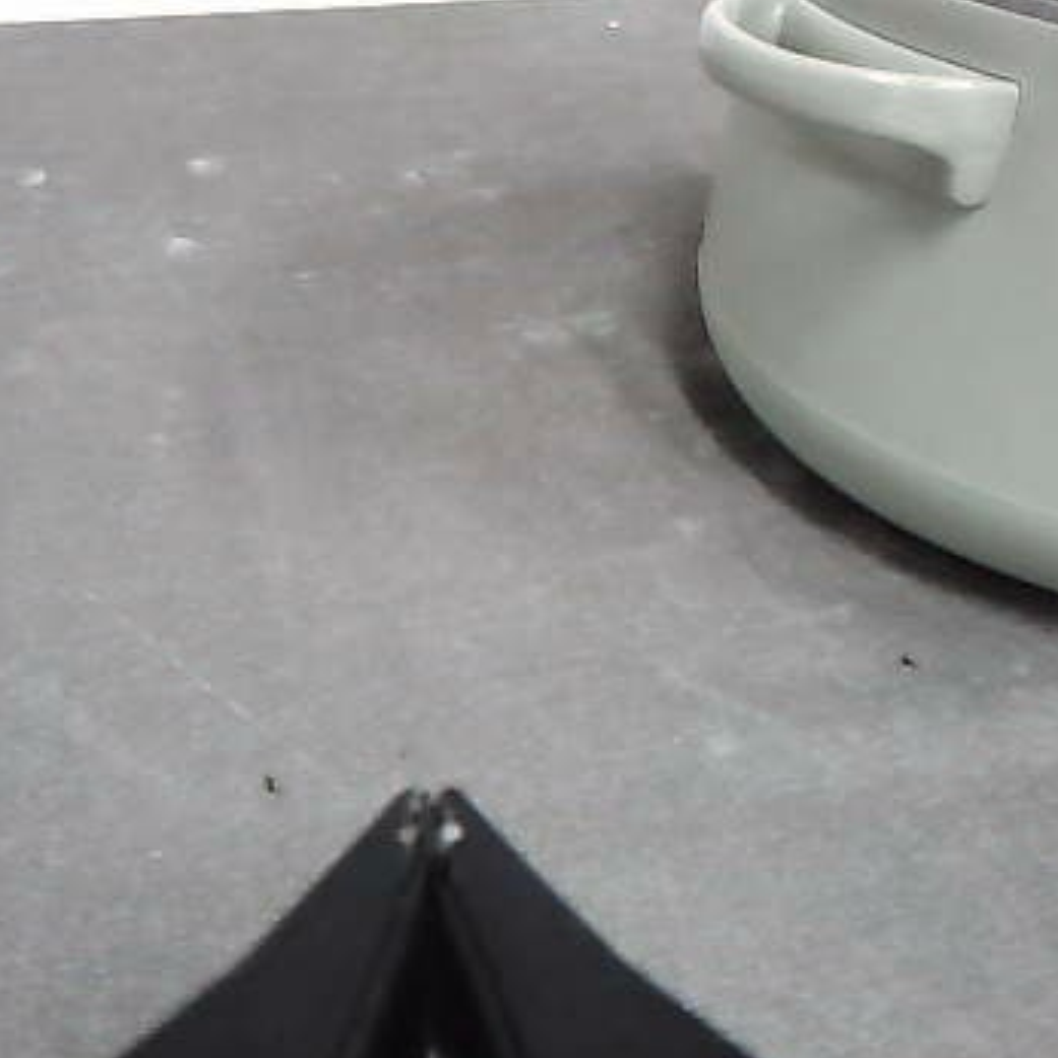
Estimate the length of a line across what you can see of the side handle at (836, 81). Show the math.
Actual size: about 6.6 cm
Endpoints: (702, 25), (1003, 151)
Size in pixels = sqrt((1003 - 702)^2 + (151 - 25)^2) = 326 px
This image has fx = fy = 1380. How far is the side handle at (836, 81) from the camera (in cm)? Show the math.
Distance from the camera = focal length * actual size / size in pixels = 1380 * 6.6 / 326 = 27.9 cm
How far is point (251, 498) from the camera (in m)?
0.367
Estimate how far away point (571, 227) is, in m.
0.510
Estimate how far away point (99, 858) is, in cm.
27.0
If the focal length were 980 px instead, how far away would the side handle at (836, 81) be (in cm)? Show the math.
Distance from the camera = focal length * actual size / size in pixels = 980 * 6.6 / 326 = 19.8 cm
